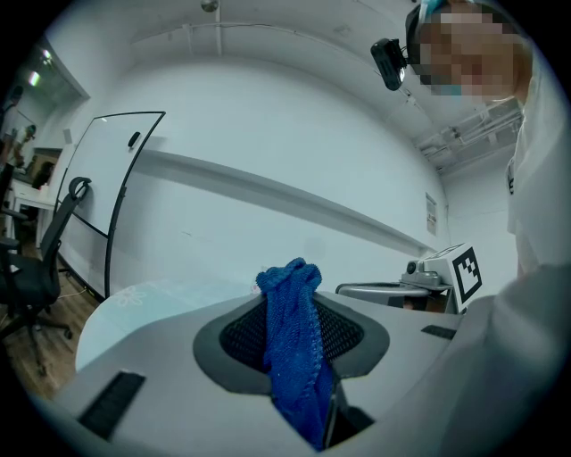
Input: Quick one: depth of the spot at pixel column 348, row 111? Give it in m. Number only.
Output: 1.114
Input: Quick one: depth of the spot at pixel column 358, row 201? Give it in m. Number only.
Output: 0.999
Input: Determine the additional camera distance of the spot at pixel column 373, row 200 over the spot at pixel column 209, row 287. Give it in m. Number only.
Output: 0.386
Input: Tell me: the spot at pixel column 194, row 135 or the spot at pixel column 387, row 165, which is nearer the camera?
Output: spot at pixel column 194, row 135
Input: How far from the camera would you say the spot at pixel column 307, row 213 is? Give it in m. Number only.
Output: 1.057
